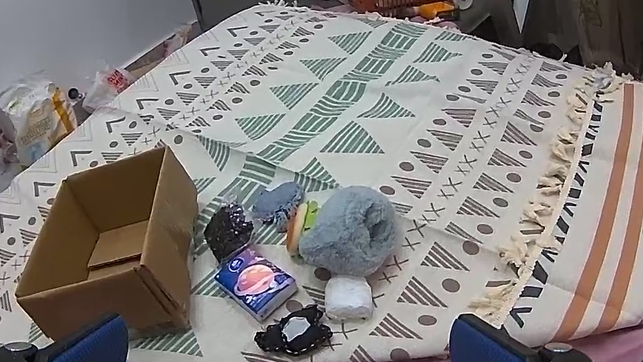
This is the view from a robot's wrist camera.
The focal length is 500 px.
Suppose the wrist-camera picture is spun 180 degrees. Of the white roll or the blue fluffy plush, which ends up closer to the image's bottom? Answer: The blue fluffy plush.
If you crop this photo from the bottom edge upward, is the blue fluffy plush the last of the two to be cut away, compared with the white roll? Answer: Yes.
